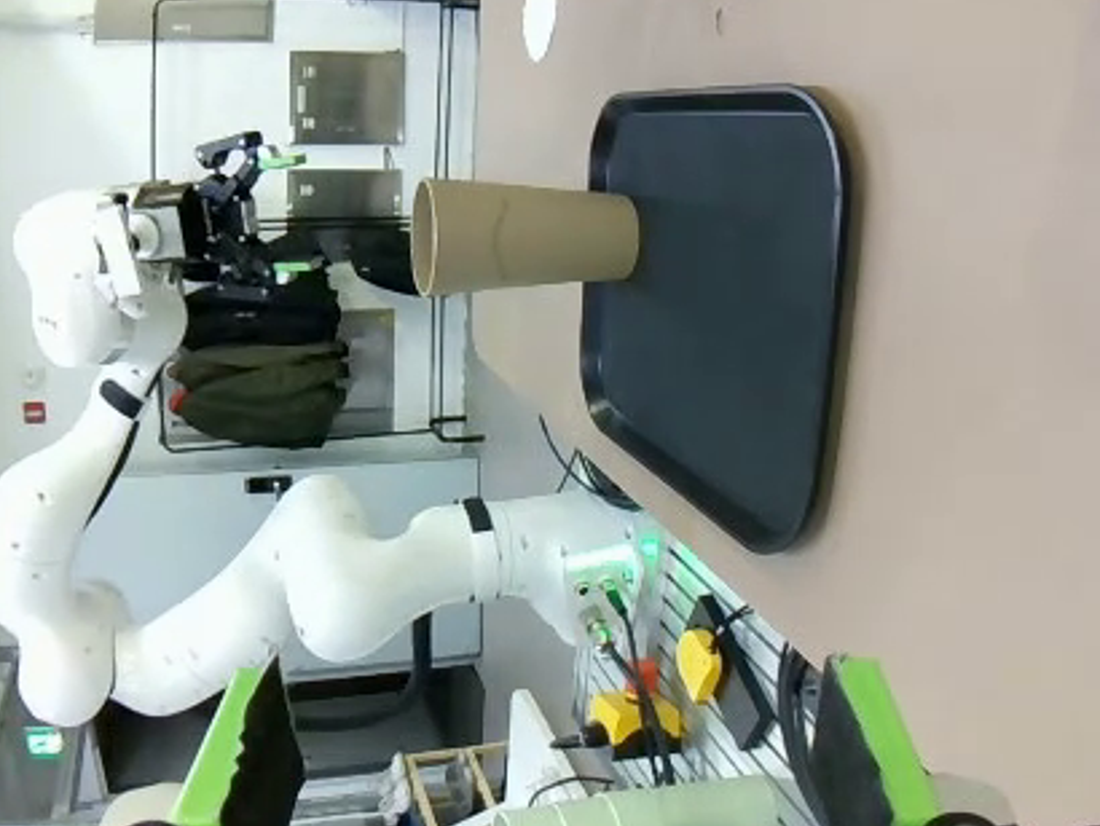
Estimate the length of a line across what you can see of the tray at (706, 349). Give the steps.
Physical span ≈ 26.5 cm
Edge pixels: (702, 510), (725, 90)
Apparent span = √((725 − 702)² + (510 − 90)²) = 421 px
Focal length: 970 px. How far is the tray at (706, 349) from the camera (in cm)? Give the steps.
Depth = focal length × physical span ÷ apparent span = 970 × 26.5 ÷ 421 = 61.1 cm
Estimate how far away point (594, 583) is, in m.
1.056
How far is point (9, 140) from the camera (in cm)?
374.5
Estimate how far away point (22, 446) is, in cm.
412.8
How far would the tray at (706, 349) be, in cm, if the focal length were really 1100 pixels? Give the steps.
Depth = focal length × physical span ÷ apparent span = 1100 × 26.5 ÷ 421 = 69.2 cm
